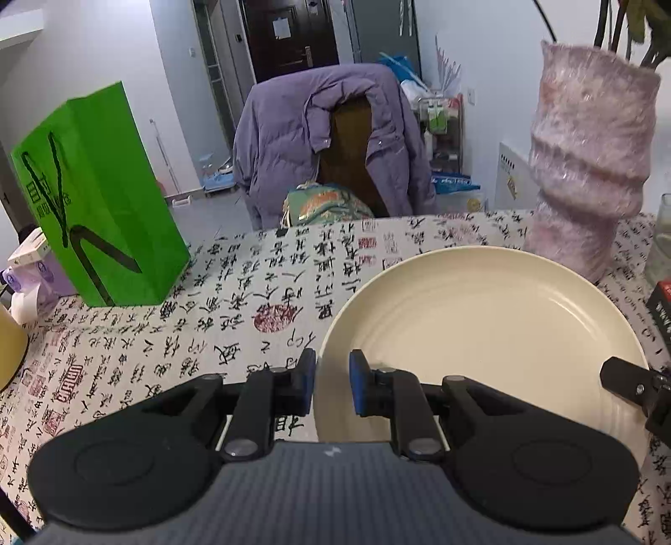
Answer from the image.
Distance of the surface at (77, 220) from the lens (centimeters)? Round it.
28 centimeters.
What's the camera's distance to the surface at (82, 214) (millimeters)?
274 millimeters.
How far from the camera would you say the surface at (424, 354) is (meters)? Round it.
0.19 meters.
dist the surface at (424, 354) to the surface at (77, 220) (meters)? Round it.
0.39 meters.
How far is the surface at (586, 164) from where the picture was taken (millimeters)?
185 millimeters.
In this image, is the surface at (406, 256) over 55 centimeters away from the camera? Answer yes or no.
No.
